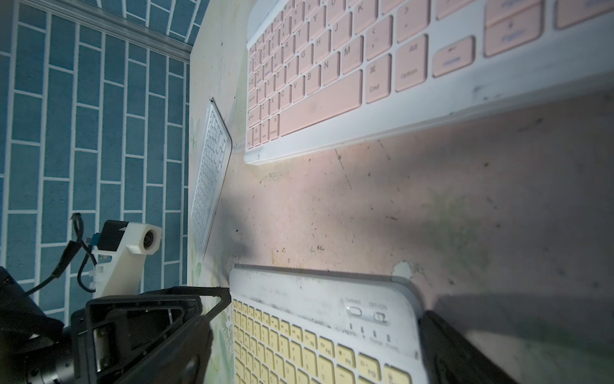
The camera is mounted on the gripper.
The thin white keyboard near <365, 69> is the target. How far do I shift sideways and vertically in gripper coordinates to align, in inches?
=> 1.1 in right; 3.7 in up.
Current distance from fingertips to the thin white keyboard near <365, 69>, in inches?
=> 4.8 in.
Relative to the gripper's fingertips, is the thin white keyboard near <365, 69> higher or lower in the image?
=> Higher.
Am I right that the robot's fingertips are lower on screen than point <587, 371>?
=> No.
